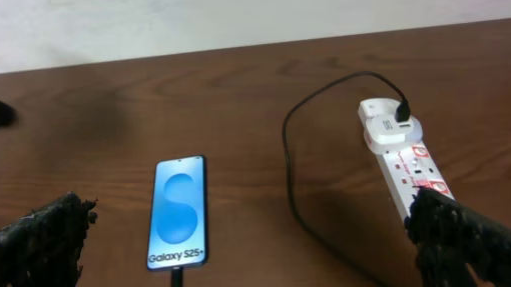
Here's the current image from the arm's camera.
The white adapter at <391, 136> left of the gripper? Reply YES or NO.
NO
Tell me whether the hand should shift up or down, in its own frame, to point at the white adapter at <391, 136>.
Down
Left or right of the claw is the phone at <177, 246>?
Left
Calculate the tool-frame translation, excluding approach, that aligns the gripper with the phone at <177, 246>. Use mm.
Left: 79 mm; down: 257 mm
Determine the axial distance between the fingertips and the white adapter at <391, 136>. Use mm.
About 294 mm
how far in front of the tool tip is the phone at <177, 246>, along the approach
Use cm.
About 22.2 cm
